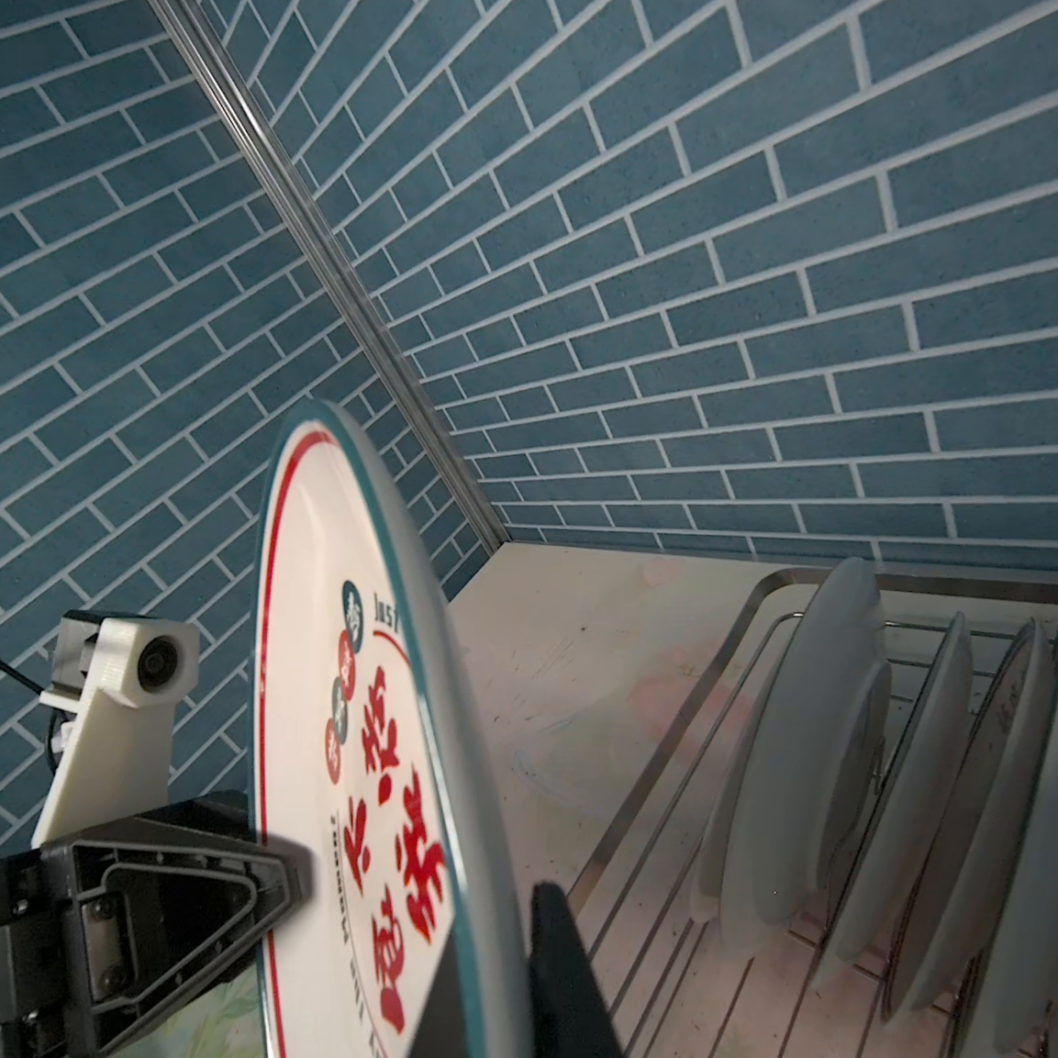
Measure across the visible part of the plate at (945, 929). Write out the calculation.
Real size: about 13.8 cm
Edges: (915, 1009), (1049, 652)
Size in pixels = sqrt((1049 - 915)^2 + (1009 - 652)^2) = 381 px
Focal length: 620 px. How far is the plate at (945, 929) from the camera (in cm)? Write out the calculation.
Depth = focal length * real size / size in pixels = 620 * 13.8 / 381 = 22.5 cm
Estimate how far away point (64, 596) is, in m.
0.669
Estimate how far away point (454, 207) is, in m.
0.640
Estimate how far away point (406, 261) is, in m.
0.744
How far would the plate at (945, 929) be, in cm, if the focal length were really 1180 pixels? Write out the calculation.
Depth = focal length * real size / size in pixels = 1180 * 13.8 / 381 = 42.7 cm
